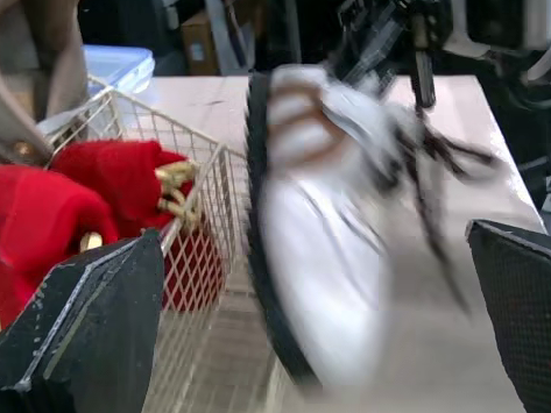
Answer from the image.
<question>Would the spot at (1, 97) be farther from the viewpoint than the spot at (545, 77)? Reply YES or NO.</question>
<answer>NO.</answer>
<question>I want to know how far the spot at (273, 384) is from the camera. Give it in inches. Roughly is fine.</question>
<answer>13 inches.</answer>
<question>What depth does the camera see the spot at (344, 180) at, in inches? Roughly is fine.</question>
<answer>7 inches.</answer>
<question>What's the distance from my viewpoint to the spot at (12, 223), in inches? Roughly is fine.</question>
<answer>6 inches.</answer>
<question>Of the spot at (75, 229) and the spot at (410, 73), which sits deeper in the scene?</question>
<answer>The spot at (410, 73).</answer>
